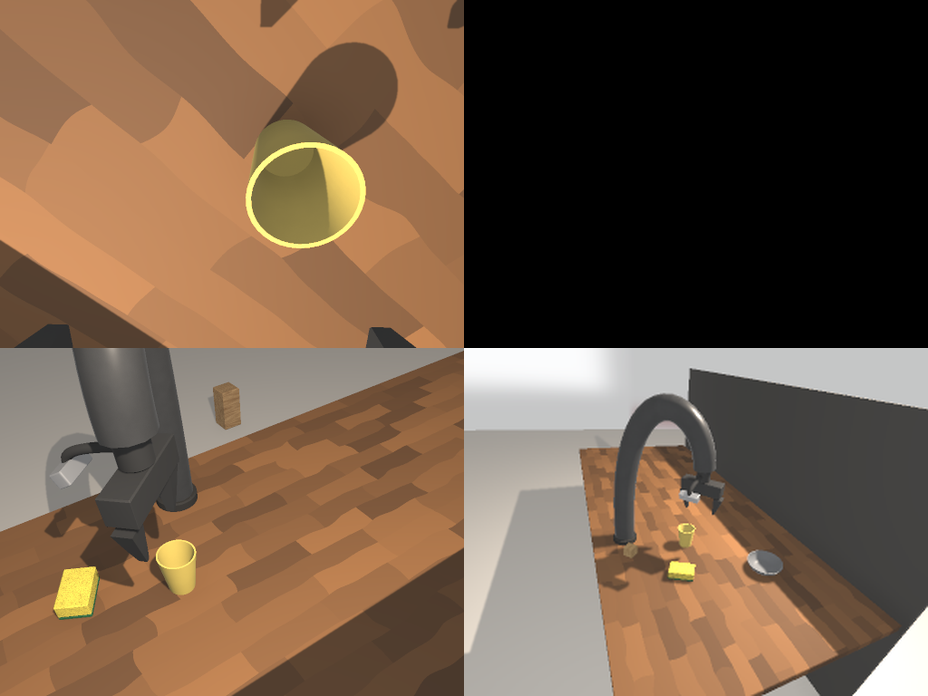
Which of the two, the spot at (452, 87) or the spot at (400, 255), is further from the camera?
The spot at (400, 255)
Depth of the spot at (186, 164) from the viewer?
11.0 inches
How far from the camera would you say the cup at (302, 187) is?
10.3 inches
Who's farther from the camera here, the spot at (73, 339) or the spot at (409, 148)?
The spot at (73, 339)
distance from camera to the spot at (172, 330)?
13.8 inches
